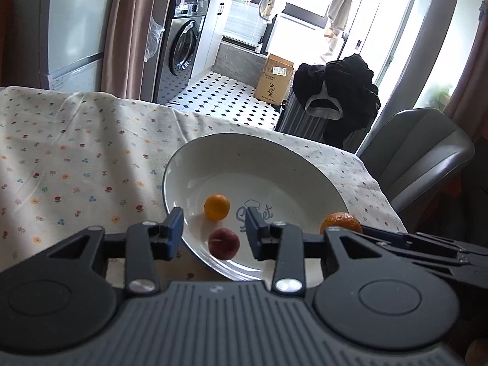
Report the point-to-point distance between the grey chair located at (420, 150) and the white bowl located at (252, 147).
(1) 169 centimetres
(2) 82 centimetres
(2) 82 centimetres
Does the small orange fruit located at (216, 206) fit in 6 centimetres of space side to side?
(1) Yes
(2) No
(1) Yes
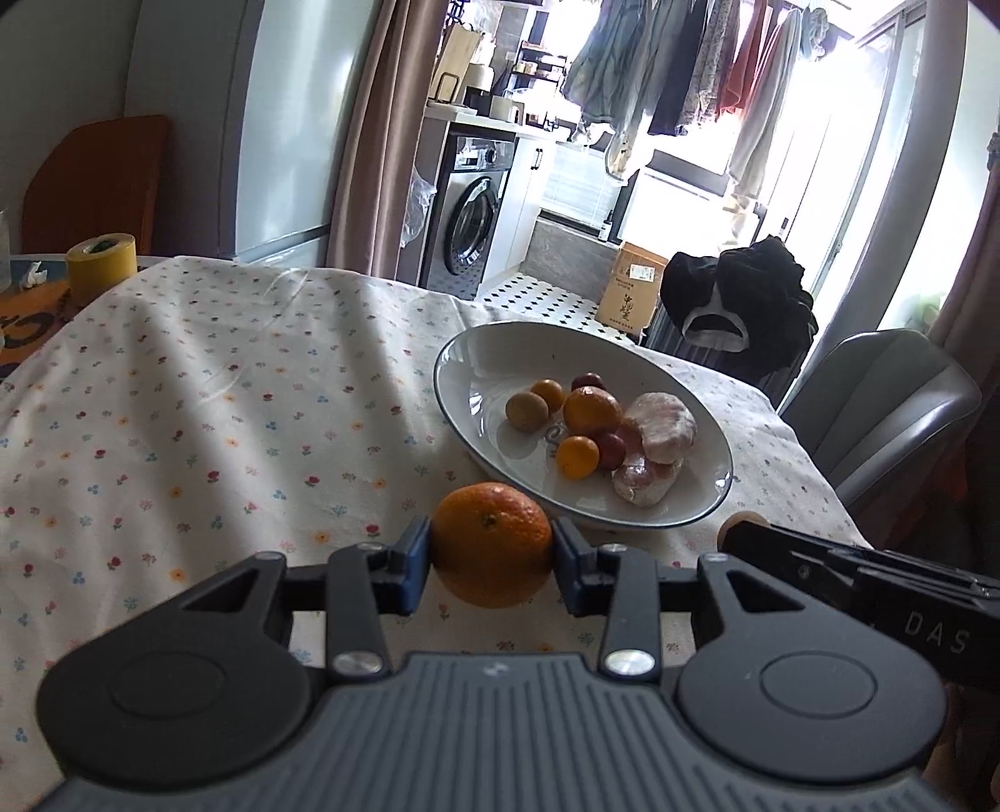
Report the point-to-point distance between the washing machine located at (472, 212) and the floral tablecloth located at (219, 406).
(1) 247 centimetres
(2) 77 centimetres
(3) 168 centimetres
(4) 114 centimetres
(3) 168 centimetres
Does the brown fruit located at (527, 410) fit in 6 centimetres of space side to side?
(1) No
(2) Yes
(2) Yes
